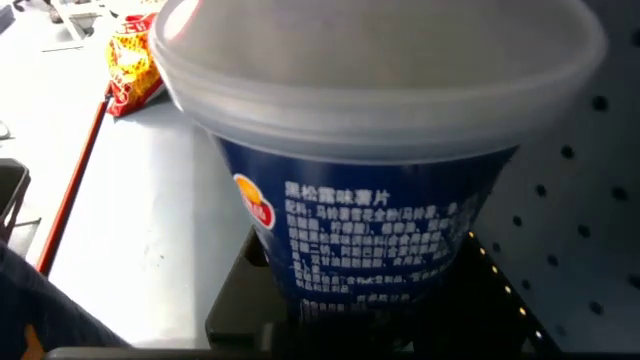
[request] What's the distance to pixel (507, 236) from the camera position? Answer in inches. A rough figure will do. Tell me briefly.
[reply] Looks like 8 in.
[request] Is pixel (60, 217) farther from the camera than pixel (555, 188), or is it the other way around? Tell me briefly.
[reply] Pixel (60, 217), by depth.
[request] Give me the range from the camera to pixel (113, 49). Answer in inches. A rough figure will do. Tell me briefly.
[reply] Roughly 15 in.
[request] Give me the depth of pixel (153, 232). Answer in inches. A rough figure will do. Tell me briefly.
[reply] Approximately 12 in.
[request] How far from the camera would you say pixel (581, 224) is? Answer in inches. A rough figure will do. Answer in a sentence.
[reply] The depth is 6 in.
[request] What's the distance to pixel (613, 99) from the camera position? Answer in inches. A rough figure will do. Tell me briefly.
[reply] Roughly 5 in from the viewpoint.
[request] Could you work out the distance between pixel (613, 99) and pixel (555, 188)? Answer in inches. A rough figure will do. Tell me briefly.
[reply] About 2 in.
